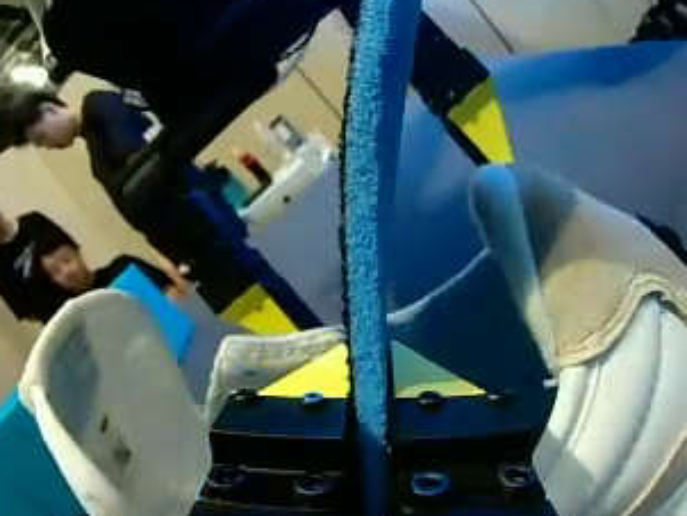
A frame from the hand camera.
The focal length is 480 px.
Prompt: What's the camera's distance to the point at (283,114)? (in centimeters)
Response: 214.2cm.

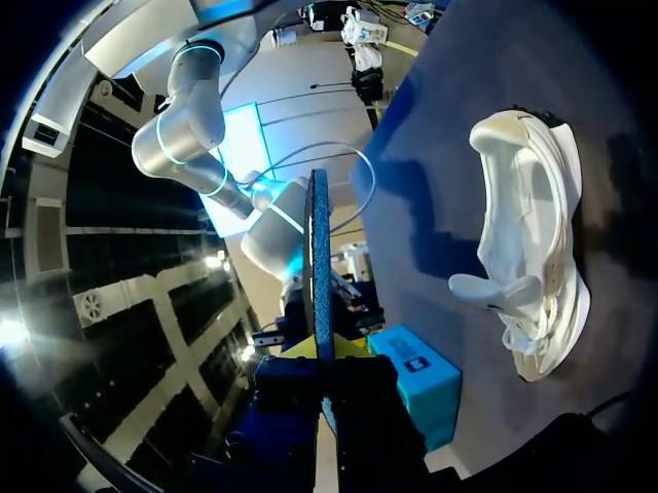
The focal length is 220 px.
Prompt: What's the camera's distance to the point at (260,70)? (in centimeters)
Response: 172.7cm.

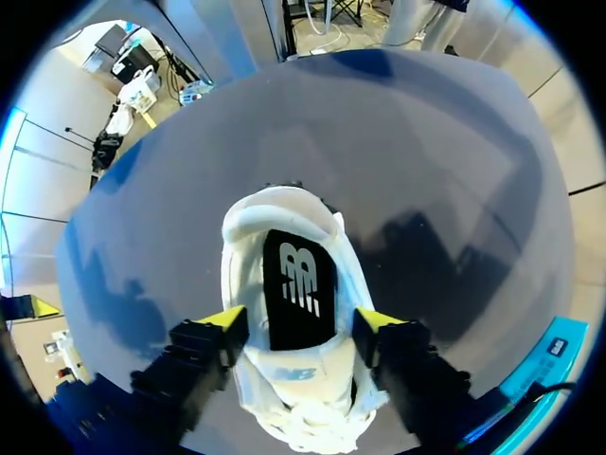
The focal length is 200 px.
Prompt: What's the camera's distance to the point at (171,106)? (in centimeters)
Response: 117.0cm.

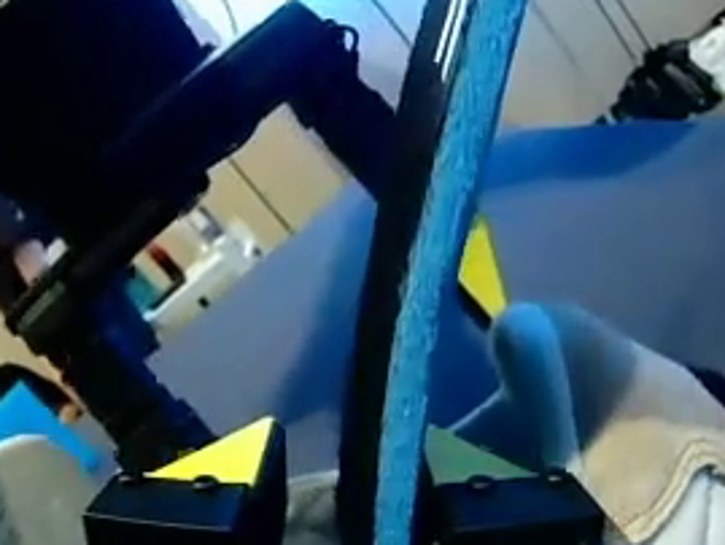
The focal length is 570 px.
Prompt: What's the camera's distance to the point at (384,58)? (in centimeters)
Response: 202.1cm.

